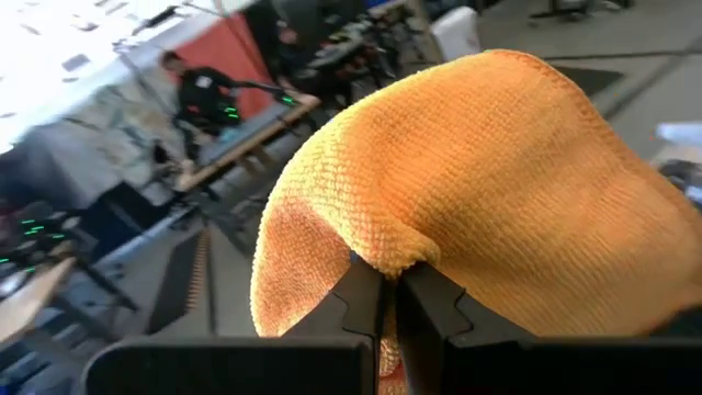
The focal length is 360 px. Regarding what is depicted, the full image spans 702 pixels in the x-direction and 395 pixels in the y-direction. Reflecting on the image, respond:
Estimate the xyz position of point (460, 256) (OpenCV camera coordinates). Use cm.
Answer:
(3.4, 1.7, 11.2)

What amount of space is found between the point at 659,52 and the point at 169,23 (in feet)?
13.386

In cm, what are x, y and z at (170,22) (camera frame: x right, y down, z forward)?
(-170.6, -165.9, 327.4)

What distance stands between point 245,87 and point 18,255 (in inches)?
83.99

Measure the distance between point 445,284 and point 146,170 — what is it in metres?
4.620

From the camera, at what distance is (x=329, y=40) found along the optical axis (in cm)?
304.4

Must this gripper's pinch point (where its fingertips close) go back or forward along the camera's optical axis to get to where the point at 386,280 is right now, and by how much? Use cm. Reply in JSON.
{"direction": "back", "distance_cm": 2.1}

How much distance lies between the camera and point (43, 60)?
122.98 inches

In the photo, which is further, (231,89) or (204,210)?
(231,89)

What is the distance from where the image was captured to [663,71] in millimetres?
2435

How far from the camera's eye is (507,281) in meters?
0.117

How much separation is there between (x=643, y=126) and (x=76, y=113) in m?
4.699

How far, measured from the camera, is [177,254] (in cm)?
374.8

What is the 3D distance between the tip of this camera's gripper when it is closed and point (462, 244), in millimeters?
24

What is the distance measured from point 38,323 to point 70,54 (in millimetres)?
2326

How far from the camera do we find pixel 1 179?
10.924 ft

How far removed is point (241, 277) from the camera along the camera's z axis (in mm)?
2808

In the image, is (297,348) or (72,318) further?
(72,318)

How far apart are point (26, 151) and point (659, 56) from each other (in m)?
5.476

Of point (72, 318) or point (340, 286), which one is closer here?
point (340, 286)

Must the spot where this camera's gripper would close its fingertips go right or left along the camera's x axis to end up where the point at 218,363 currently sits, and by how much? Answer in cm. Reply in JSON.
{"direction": "left", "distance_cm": 2.4}

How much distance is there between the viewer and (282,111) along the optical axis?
2.862 m

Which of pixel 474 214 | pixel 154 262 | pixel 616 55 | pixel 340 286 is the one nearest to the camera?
pixel 340 286

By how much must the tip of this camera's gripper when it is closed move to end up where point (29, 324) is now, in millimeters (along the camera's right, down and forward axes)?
(-1622, 591, 1637)

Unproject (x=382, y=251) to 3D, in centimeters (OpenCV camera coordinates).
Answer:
(0.7, 1.3, 9.0)

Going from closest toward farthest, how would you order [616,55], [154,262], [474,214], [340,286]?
[340,286] < [474,214] < [616,55] < [154,262]

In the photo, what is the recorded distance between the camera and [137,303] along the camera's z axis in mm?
3267
